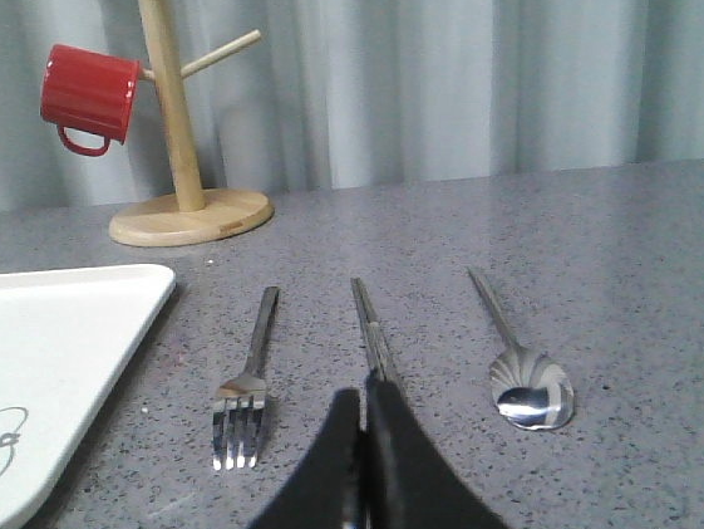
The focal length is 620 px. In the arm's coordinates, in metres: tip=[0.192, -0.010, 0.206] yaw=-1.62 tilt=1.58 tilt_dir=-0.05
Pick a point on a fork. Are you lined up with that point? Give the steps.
Fork: pixel (244, 397)
Spot straight below the gripper: below the image
Offset right in the image ≈ -0.067 m
Offset up in the image ≈ 0.153 m
Image right, in the arm's axes = (cos(yaw), sin(yaw)) = (cos(-1.62), sin(-1.62)) = (-0.049, -0.999)
Image up, in the arm's axes = (-sin(yaw), cos(yaw)) = (0.999, -0.049)
Move = offset right × image right + offset up × image up = -0.067 × (-0.049, -0.999) + 0.153 × (0.999, -0.049) = (0.156, 0.059) m
Goal = tip + move = (0.192, -0.010) + (0.156, 0.059) = (0.348, 0.049) m
Length of the move = √(0.156² + 0.059²) = 0.167 m
Lined up (within 0.02 m)? 0.167 ≥ 0.02, so no
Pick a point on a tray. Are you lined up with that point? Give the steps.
Tray: pixel (33, 339)
Spot straight below the gripper: below the image
Offset right in the image ≈ -0.214 m
Offset up in the image ≈ 0.242 m
Image right, in the arm's axes = (cos(yaw), sin(yaw)) = (cos(-1.62), sin(-1.62)) = (-0.049, -0.999)
Image up, in the arm's axes = (-sin(yaw), cos(yaw)) = (0.999, -0.049)
Move = offset right × image right + offset up × image up = -0.214 × (-0.049, -0.999) + 0.242 × (0.999, -0.049) = (0.252, 0.202) m
Goal = tip + move = (0.192, -0.010) + (0.252, 0.202) = (0.444, 0.192) m
Length of the move = √(0.252² + 0.202²) = 0.323 m
Lined up (within 0.02 m)? 0.323 ≥ 0.02, so no
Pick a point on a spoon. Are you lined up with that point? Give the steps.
Spoon: pixel (526, 383)
Spot straight below the gripper: below the image
Offset right in the image ≈ 0.068 m
Offset up in the image ≈ 0.165 m
Image right, in the arm's axes = (cos(yaw), sin(yaw)) = (cos(-1.62), sin(-1.62)) = (-0.049, -0.999)
Image up, in the arm's axes = (-sin(yaw), cos(yaw)) = (0.999, -0.049)
Move = offset right × image right + offset up × image up = 0.068 × (-0.049, -0.999) + 0.165 × (0.999, -0.049) = (0.162, -0.076) m
Goal = tip + move = (0.192, -0.010) + (0.162, -0.076) = (0.354, -0.086) m
Length of the move = √(0.162² + (-0.076)²) = 0.179 m
Lined up (within 0.02 m)? 0.179 ≥ 0.02, so no
